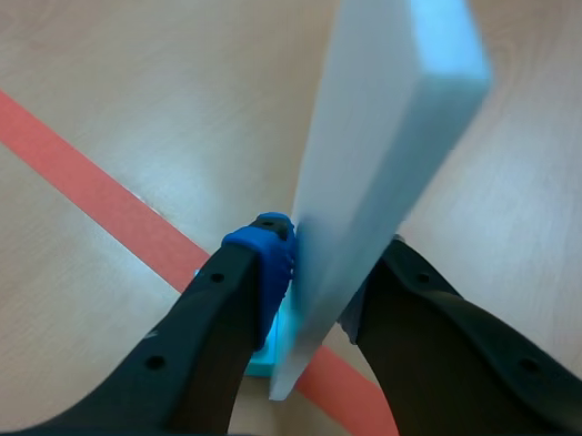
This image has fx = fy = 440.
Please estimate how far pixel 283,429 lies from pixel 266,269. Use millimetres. ~76 mm.
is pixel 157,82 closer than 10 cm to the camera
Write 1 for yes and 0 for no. 0
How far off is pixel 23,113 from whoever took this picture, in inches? ~7.6 in.
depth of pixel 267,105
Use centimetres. ~21.6 cm.
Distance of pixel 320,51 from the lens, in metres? ~0.241 m.
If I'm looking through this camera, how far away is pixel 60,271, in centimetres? ~16.0 cm.
